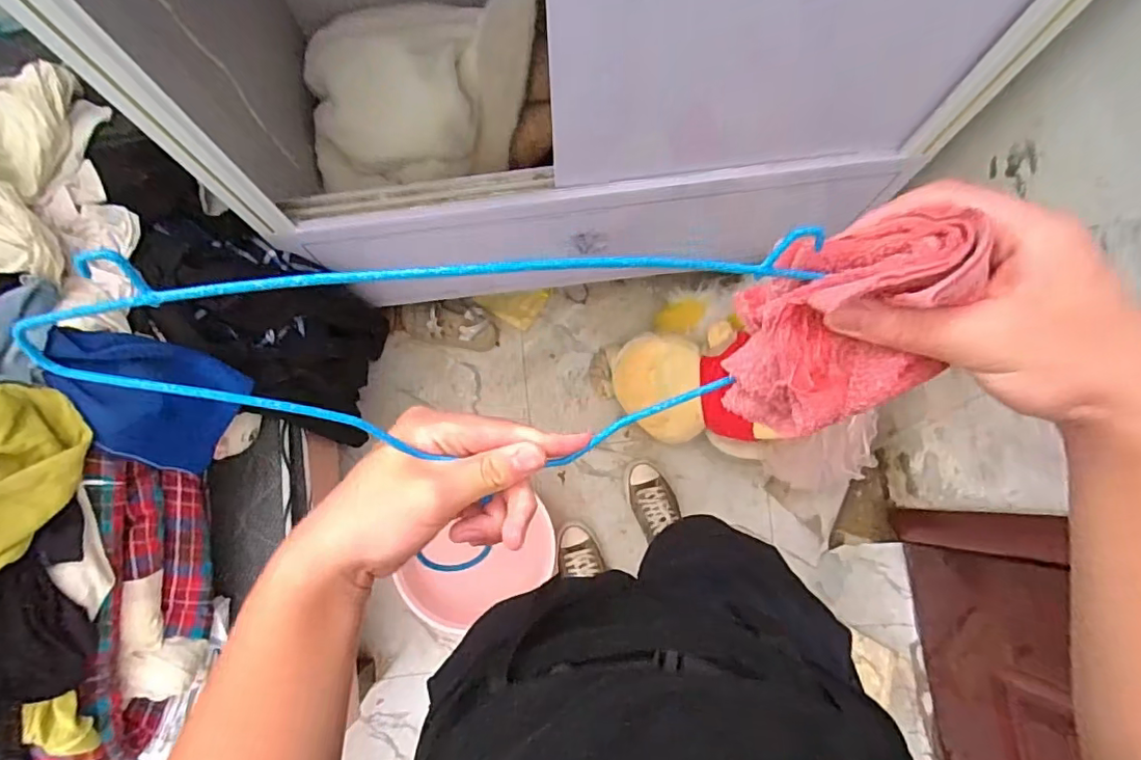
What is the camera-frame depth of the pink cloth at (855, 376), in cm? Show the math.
Edge pixels: (722, 366), (992, 259)
True size across the line of sight ≈ 14.4 cm
Apparent size = √((992 - 722)² + (366 - 259)²) = 290 px
Focal length ≈ 590 px
Depth = focal length · true size / apparent size = 590 · 14.4 / 290 = 29.3 cm
